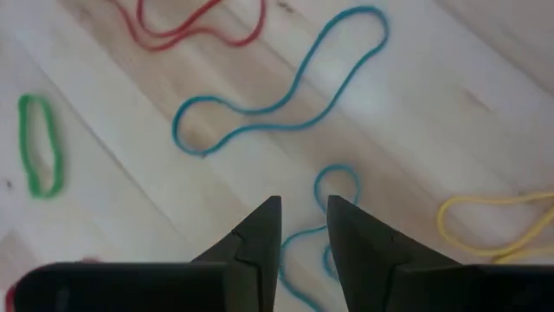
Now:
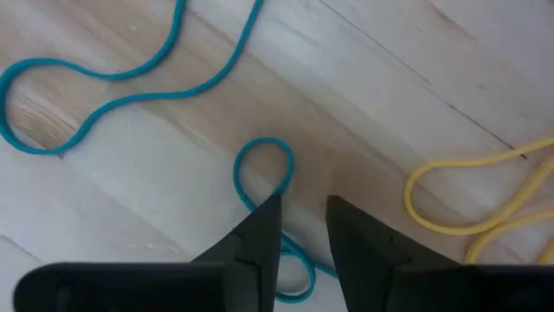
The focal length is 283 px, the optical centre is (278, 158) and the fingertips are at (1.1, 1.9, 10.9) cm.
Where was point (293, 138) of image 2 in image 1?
[360, 167]
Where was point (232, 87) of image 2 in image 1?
[323, 128]
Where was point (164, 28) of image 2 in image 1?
[286, 85]
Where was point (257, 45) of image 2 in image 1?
[344, 102]
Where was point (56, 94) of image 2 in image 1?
[210, 118]
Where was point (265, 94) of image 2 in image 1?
[344, 134]
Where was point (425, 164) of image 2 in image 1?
[453, 197]
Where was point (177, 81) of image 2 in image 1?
[288, 119]
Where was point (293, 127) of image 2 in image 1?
[361, 160]
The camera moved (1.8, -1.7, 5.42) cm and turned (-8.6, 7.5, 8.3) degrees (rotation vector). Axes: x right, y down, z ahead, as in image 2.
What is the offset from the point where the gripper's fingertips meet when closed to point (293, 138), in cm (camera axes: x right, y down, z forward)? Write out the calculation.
In image 1: (360, 167)
Lens distortion: small
Corrected for the turn = (360, 167) rotated by (8.6, -7.5, -8.3) degrees = (319, 116)
Disparity in x = 319 − 293 = 26 px
Pixels from centre = 319 − 278 = 41 px
Depth = (focal length × move right − pixels from centre × move ahead) / disparity = (283 × 1.8 − 41 × 5.42) / 26 = (509.4 − 222.22) / 26 = 287.18 / 26 = 11.0 cm
Right of the camera = (x − centre x) × depth / focal length = (293 − 278) × 11.0 / 283 = 0.6 cm
Down from the camera = (y − centre y) × depth / focal length = (138 − 158) × 11.0 / 283 = -0.8 cm
Offset = (right, down, depth) − fingertips = (0.6, -0.8, 11.0) − (1.1, 1.9, 10.9) = (-0.5, -2.7, 0.1) cm
Would the fingertips close on that exact spot? no
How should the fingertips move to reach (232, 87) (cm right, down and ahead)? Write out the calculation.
In image 1: (323, 128)
Lens distortion: small
Corrected for the turn = (323, 128) rotated by (8.6, -7.5, -8.3) degrees = (278, 81)
Disparity in x = 278 − 232 = 46 px
Pixels from centre = 278 − 278 = 0 px
Depth = (focal length × move right − pixels from centre × move ahead) / disparity = (283 × 1.8 − 0 × 5.42) / 46 = (509.4 − 0) / 46 = 509.4 / 46 = 11.1 cm
Right of the camera = (x − centre x) × depth / focal length = (232 − 278) × 11.1 / 283 = -1.8 cm
Down from the camera = (y − centre y) × depth / focal length = (87 − 158) × 11.1 / 283 = -2.8 cm
Offset = (right, down, depth) − fingertips = (-1.8, -2.8, 11.1) − (1.1, 1.9, 10.9) = (-2.9, -4.7, 0.2) cm
Would the fingertips close on that exact spot? no
